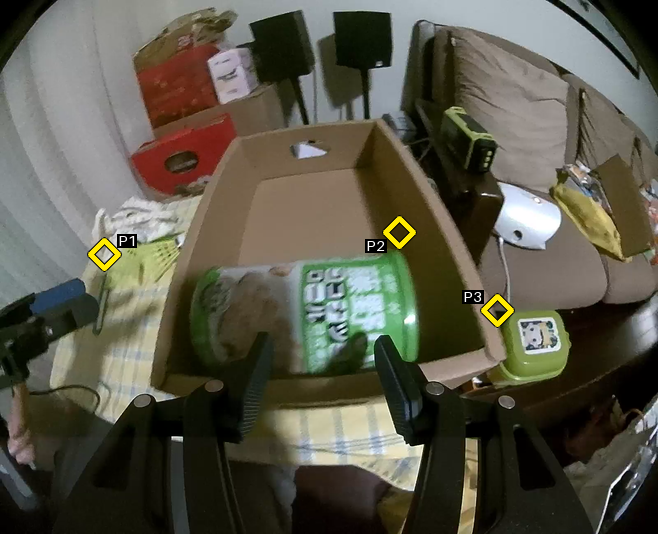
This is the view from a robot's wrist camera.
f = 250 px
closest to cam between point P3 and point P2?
Looks like point P2.

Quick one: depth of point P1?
It's 31.9cm away.

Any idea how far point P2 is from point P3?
Somewhere around 39.5cm.

